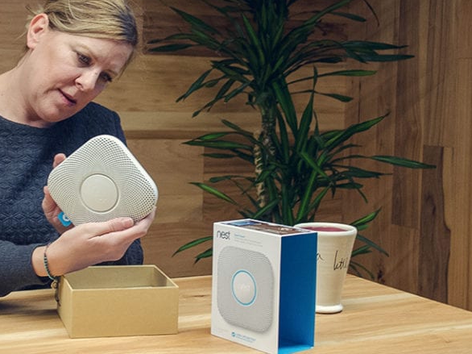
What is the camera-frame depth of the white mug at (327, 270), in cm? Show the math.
Edges: (316, 222), (338, 312)
Real size across the view: about 17.3 cm
Size in pixels = sqrt((338 - 316)^2 + (312 - 222)^2) = 93 px
Focal length: about 760 px
Distance = focal length * real size / size in pixels = 760 * 17.3 / 93 = 141.4 cm
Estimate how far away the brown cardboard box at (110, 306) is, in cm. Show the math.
Edges: (57, 303), (179, 298)
Real size across the view: about 19.8 cm
Size in pixels = sqrt((179 - 57)^2 + (303 - 298)^2) = 122 px
Distance = focal length * real size / size in pixels = 760 * 19.8 / 122 = 123.3 cm
